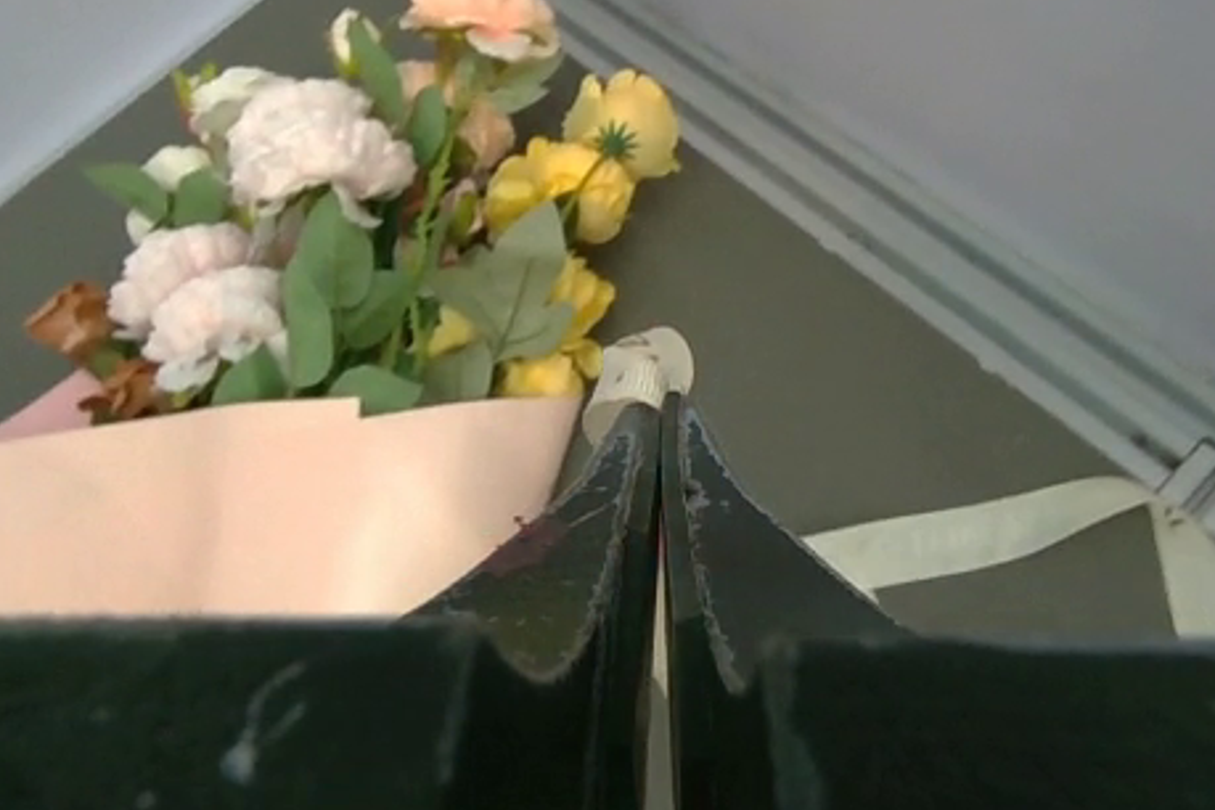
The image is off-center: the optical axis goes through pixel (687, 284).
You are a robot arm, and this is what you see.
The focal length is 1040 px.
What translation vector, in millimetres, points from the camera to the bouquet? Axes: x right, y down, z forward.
(-144, -15, 448)
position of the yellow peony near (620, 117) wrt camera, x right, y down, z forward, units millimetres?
(-31, -77, 480)
